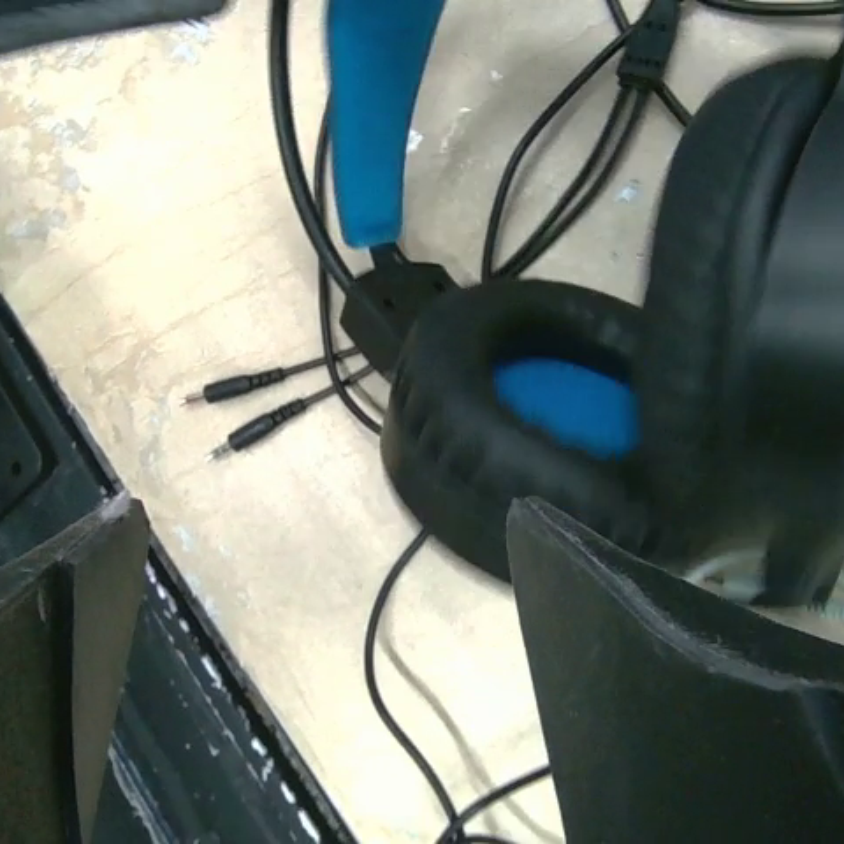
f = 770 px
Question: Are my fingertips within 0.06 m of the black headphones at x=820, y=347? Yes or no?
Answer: no

